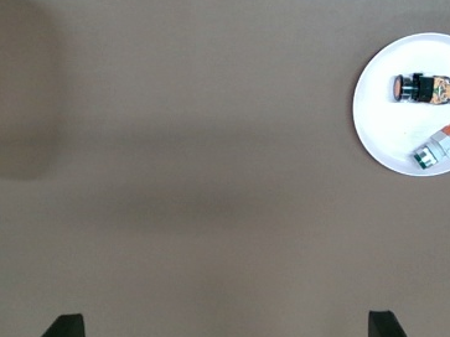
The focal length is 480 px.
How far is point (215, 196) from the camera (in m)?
0.675
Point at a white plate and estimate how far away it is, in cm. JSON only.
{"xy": [392, 126], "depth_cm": 63.3}
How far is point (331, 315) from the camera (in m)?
0.698
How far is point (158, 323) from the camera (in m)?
0.722
